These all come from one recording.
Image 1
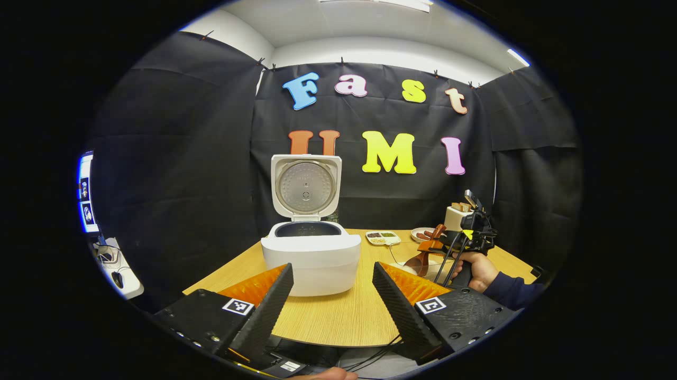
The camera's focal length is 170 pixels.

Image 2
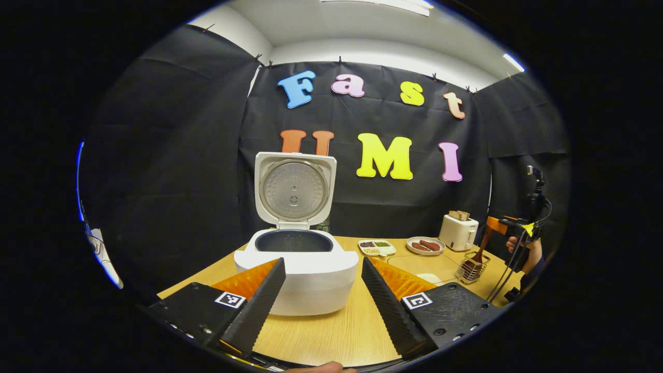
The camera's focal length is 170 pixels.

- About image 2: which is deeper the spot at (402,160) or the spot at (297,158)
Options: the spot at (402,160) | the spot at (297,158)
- the spot at (402,160)
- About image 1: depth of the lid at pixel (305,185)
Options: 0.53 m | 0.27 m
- 0.53 m
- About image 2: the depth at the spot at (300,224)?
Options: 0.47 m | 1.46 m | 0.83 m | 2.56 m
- 0.47 m
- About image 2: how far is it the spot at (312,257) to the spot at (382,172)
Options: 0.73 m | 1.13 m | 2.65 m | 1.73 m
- 0.73 m
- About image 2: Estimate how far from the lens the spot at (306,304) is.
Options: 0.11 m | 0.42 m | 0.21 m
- 0.21 m
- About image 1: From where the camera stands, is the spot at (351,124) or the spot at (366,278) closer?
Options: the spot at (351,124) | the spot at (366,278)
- the spot at (366,278)
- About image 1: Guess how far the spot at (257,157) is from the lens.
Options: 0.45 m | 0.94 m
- 0.94 m
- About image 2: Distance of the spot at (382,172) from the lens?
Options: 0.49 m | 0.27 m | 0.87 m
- 0.87 m
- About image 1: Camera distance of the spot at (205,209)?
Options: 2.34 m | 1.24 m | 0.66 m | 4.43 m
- 0.66 m
